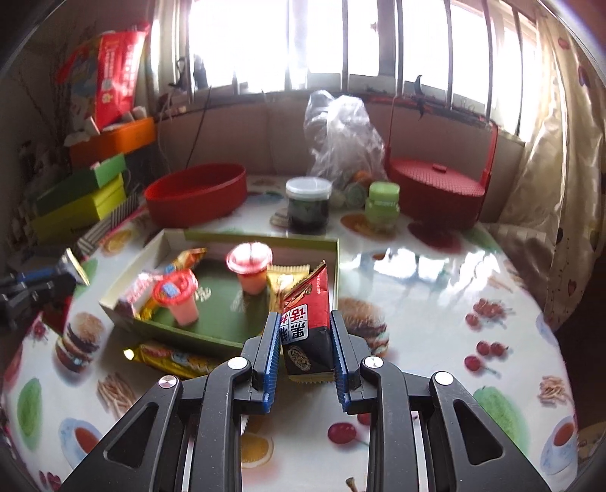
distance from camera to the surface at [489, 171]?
34 centimeters

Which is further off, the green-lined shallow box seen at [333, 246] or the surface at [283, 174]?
the surface at [283, 174]

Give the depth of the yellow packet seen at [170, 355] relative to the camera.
15 centimeters

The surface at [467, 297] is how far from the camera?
23 centimeters

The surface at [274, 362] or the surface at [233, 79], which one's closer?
the surface at [274, 362]

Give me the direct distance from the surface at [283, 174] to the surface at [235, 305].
43 centimeters

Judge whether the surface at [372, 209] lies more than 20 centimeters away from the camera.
yes

